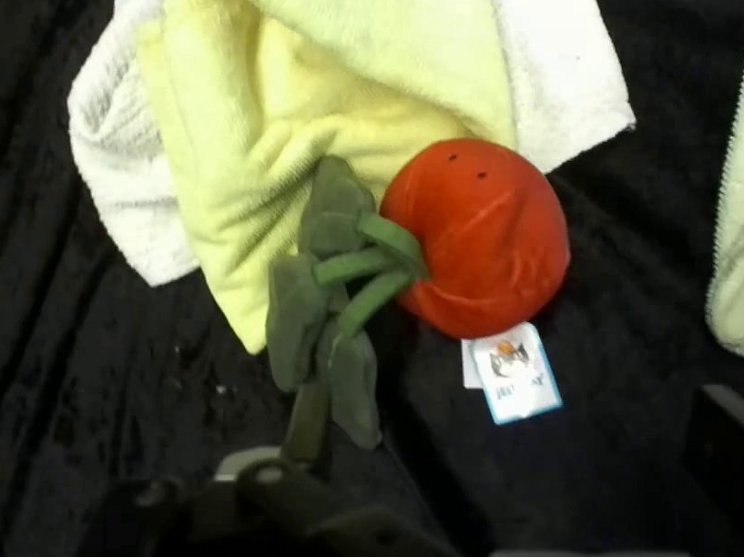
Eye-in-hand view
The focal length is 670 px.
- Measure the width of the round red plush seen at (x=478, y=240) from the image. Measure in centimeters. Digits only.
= 5.7
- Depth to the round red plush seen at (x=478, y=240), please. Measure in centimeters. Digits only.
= 24.7
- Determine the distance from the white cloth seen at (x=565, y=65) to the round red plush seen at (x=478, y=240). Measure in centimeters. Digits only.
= 10.4
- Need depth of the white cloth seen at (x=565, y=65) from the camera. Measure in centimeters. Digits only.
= 29.3
